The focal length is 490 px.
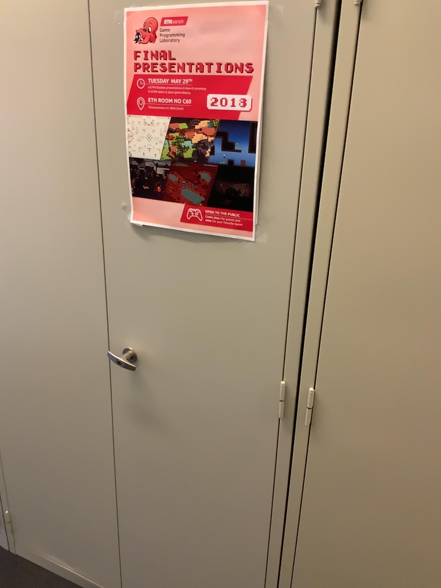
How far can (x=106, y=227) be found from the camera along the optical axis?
1.15 metres

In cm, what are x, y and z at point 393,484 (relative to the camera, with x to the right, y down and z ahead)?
(36, 40, 104)

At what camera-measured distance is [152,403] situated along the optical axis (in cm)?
127

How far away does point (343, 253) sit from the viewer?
3.04 ft

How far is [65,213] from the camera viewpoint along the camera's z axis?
1.20 m

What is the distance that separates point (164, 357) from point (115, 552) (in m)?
0.76

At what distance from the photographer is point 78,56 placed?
1038 millimetres

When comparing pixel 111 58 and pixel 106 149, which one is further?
pixel 106 149

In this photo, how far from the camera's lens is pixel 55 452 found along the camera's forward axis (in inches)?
59.9

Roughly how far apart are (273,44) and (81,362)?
0.92m

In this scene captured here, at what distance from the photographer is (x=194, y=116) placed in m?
0.95

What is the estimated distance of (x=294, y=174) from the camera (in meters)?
0.92

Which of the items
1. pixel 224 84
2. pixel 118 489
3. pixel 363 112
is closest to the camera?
pixel 363 112

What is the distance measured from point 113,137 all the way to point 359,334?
0.66m

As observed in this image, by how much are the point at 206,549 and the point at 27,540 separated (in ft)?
2.51

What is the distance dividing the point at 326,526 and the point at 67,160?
1039mm

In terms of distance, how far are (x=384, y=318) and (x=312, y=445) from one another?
0.35m

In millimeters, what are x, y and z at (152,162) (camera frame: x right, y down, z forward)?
(-141, -274, 1030)

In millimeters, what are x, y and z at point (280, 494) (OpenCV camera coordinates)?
(142, 475, 1178)

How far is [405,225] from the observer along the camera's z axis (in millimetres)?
862

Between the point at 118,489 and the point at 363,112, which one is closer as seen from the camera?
the point at 363,112

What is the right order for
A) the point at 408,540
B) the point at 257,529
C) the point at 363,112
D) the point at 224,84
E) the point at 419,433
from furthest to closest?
the point at 257,529 → the point at 408,540 → the point at 419,433 → the point at 224,84 → the point at 363,112
